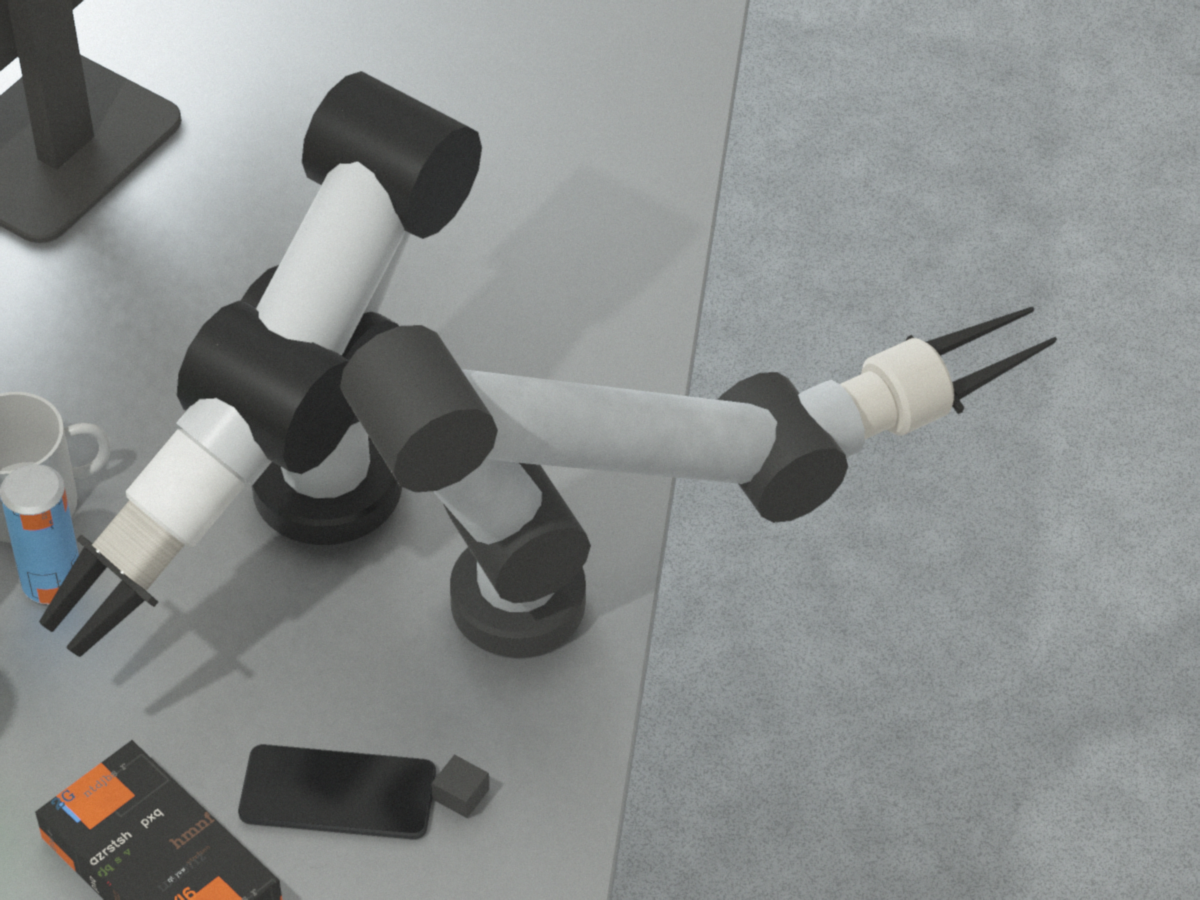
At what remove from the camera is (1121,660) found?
3528 millimetres

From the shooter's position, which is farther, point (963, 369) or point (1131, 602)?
point (963, 369)

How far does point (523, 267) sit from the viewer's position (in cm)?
282.9

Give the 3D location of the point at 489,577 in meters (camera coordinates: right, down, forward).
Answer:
(-0.091, 0.105, 2.460)

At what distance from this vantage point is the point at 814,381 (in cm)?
379.6

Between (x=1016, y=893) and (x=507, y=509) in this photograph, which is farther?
(x=1016, y=893)

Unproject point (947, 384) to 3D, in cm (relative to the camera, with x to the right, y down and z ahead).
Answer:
(30.1, -5.7, 259.6)

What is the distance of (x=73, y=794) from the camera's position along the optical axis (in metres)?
2.406

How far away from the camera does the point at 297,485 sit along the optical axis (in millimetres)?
2604

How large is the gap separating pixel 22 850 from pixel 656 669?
3.995 ft

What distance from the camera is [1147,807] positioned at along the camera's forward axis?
133.86 inches

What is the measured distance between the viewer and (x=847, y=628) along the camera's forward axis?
3.553 m

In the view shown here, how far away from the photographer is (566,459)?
7.857ft

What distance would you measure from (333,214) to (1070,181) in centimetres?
183.0

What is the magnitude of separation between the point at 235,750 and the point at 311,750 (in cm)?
6.5

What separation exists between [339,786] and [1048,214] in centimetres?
183.1
